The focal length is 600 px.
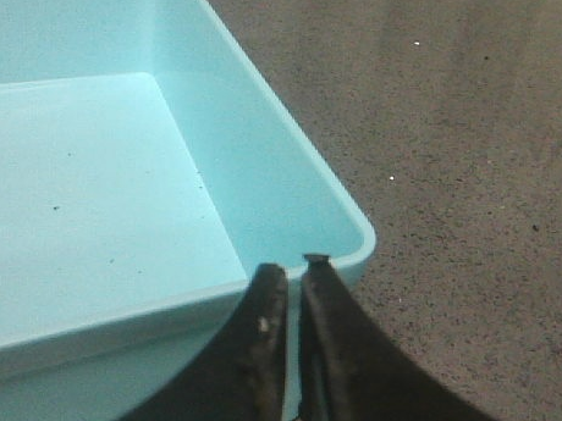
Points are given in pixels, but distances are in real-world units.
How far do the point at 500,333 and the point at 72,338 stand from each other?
224 mm

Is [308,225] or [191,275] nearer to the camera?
[308,225]

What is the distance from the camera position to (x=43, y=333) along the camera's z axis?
0.518 ft

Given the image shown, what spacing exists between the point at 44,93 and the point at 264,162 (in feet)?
0.726

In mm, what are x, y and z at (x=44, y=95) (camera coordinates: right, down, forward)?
(-161, -79, 412)

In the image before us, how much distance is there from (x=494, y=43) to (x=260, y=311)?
57.4 centimetres

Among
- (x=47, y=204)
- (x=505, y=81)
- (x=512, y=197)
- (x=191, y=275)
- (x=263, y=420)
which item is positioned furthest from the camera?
(x=505, y=81)

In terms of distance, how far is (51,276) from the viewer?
299 mm

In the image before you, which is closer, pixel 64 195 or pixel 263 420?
pixel 263 420

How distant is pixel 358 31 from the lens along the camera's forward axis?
1.879 ft

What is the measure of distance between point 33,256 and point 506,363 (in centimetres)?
23.7

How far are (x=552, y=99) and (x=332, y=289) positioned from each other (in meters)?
0.485

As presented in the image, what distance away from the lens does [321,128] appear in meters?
0.433

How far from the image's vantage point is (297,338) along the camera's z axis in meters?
0.106

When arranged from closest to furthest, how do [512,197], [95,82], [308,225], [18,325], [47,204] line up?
[308,225], [18,325], [47,204], [512,197], [95,82]

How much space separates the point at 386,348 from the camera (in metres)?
0.082

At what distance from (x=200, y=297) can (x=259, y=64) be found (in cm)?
35.6

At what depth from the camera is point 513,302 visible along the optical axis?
1.076ft

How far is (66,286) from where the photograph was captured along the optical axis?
0.969 ft

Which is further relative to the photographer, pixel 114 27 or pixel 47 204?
pixel 114 27

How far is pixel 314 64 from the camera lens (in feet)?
1.674

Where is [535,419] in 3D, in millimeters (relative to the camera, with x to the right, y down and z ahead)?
(113, 92, 275)

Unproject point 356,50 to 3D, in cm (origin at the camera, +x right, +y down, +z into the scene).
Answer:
(6.9, -14.6, 53.9)
